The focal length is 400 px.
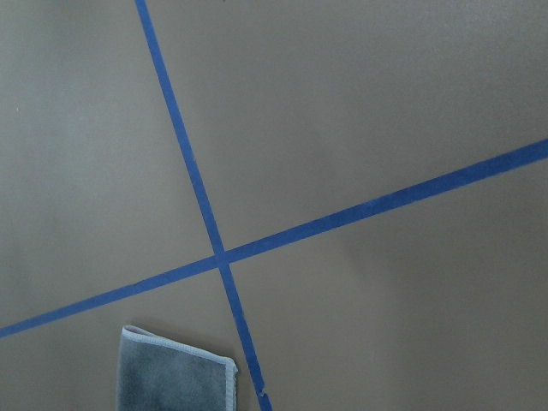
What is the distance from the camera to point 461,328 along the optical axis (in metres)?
0.241

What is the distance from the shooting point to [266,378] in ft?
0.975

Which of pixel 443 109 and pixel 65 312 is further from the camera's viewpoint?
pixel 65 312

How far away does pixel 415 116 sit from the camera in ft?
0.810

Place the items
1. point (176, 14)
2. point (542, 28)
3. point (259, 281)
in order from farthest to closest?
point (176, 14), point (259, 281), point (542, 28)

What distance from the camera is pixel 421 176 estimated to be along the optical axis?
247 mm

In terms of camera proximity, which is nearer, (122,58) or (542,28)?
(542,28)

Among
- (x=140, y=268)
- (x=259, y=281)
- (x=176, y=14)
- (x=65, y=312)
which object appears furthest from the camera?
(x=65, y=312)

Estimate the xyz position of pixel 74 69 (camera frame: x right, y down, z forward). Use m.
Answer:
(-0.190, -0.128, 0.375)

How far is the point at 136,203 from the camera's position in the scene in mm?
348

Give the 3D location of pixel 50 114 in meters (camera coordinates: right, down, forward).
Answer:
(-0.223, -0.089, 0.392)

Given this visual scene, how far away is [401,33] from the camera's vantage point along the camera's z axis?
24.9 centimetres

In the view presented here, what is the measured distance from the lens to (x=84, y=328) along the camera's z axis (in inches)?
15.04

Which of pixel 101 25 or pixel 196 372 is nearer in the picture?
pixel 196 372

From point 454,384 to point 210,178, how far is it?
0.724 feet

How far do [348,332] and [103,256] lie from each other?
0.772 ft

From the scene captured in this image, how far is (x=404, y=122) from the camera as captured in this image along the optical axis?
9.84 inches

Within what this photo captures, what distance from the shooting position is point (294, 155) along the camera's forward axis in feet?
0.927

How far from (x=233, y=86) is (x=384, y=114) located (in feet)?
0.385

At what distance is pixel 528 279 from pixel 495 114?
0.097 m

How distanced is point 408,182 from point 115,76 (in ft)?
0.885

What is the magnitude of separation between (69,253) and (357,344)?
11.31 inches

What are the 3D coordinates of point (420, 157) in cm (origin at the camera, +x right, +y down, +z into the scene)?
(9.2, -2.9, 24.7)
